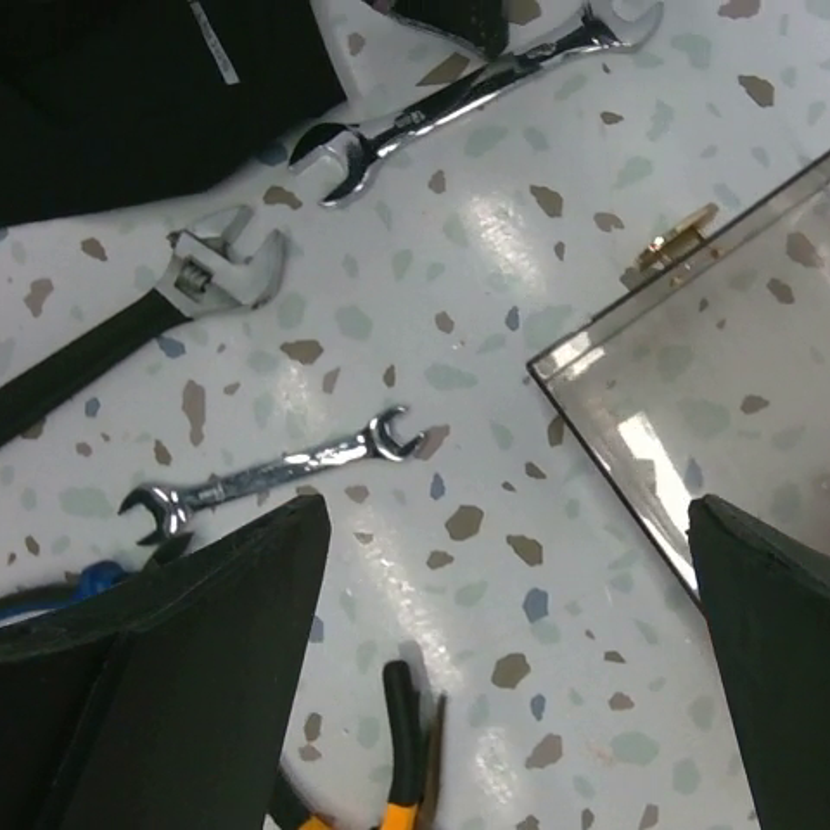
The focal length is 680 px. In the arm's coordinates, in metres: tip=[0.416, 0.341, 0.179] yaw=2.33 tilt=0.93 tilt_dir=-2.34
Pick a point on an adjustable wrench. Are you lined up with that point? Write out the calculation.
Adjustable wrench: at (208, 280)
Where the gripper would land if it went straight down: (529, 484)
Error right in the image ≈ -0.150 m
Error up in the image ≈ 0.094 m
Image right, in the arm's axes = (cos(yaw), sin(yaw)) = (cos(2.33), sin(2.33)) = (-0.688, 0.725)
Image up, in the arm's axes = (-sin(yaw), cos(yaw)) = (-0.725, -0.688)
Move = error right * image right + error up * image up = -0.150 * (-0.688, 0.725) + 0.094 * (-0.725, -0.688) = (0.035, -0.173) m
Target = tip + move = (0.416, 0.341) + (0.035, -0.173) = (0.451, 0.168) m
Length of the move = sqrt(0.035^2 + (-0.173)^2) = 0.177 m
Lined up (within 0.02 m)? 0.177 >= 0.02, so no
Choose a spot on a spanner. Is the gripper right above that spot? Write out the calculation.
Spanner: at (173, 505)
Where the gripper would land if it went straight down: (529, 484)
Error right in the image ≈ -0.169 m
Error up in the image ≈ -0.010 m
Image right, in the arm's axes = (cos(yaw), sin(yaw)) = (cos(2.33), sin(2.33)) = (-0.688, 0.725)
Image up, in the arm's axes = (-sin(yaw), cos(yaw)) = (-0.725, -0.688)
Move = error right * image right + error up * image up = -0.169 * (-0.688, 0.725) + (-0.010) * (-0.725, -0.688) = (0.124, -0.116) m
Target = tip + move = (0.416, 0.341) + (0.124, -0.116) = (0.540, 0.225) m
Length of the move = sqrt(0.124^2 + (-0.116)^2) = 0.170 m
Lined up (within 0.02 m)? 0.170 >= 0.02, so no
